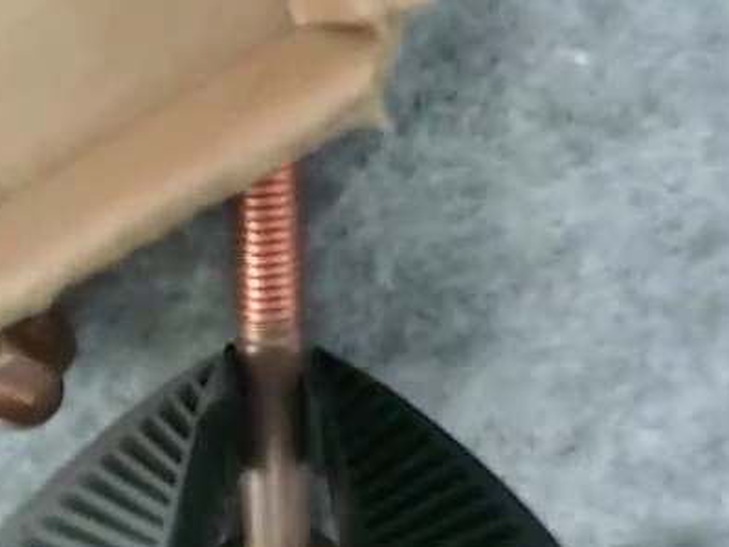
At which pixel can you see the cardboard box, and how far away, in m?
[28,78], 0.111 m

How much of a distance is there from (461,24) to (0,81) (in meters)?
0.062

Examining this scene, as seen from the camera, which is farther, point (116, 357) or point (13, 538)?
point (116, 357)

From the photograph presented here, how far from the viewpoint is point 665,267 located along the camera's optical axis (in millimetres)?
118

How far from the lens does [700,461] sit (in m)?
0.129

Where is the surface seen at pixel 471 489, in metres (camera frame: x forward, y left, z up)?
(0.097, -0.012, -0.025)

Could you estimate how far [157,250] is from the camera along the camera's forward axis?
0.120m

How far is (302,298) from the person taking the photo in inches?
4.59

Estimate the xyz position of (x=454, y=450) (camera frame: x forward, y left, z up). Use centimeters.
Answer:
(10.3, -1.1, -2.2)

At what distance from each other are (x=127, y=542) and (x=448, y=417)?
0.055 m

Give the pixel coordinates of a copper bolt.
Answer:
[270,318]

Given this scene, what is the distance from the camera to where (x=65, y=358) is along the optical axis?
0.372ft

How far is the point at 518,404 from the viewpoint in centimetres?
12.7

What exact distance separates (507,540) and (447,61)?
2.36 inches

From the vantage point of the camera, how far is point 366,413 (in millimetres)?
109

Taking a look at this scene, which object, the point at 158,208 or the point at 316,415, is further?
the point at 316,415

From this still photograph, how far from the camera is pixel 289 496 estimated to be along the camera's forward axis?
4.77 inches

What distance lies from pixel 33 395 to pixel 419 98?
0.214ft
